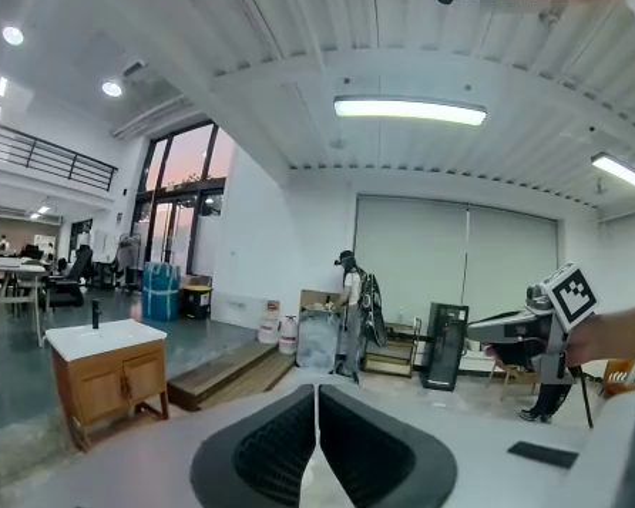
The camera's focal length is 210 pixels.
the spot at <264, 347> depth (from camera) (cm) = 262
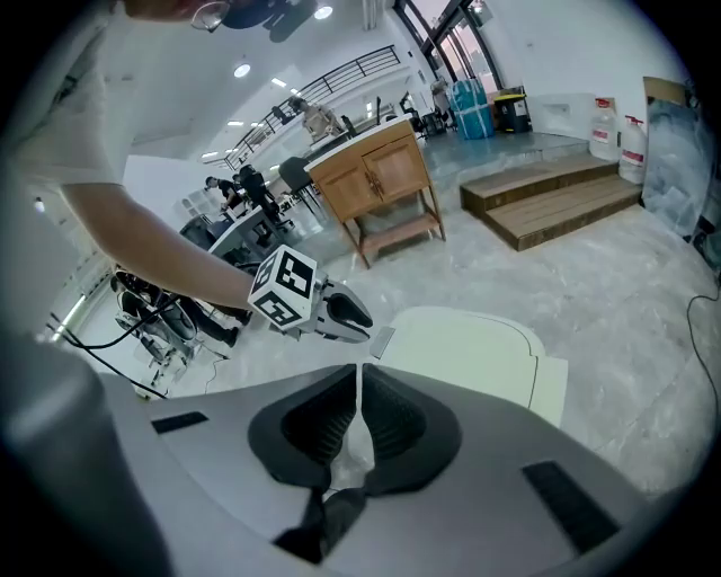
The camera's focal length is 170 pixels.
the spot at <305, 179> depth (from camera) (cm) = 204
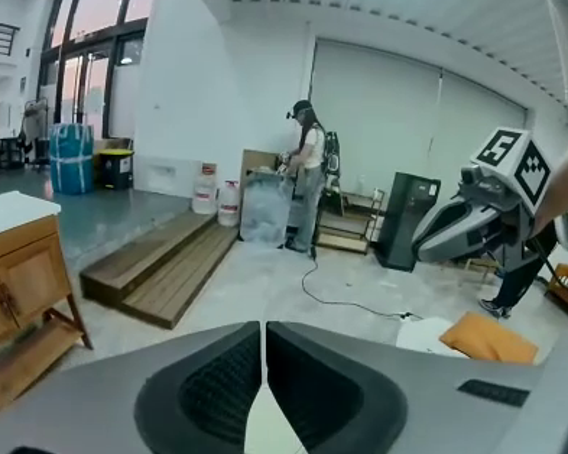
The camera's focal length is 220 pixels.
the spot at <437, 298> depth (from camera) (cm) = 191
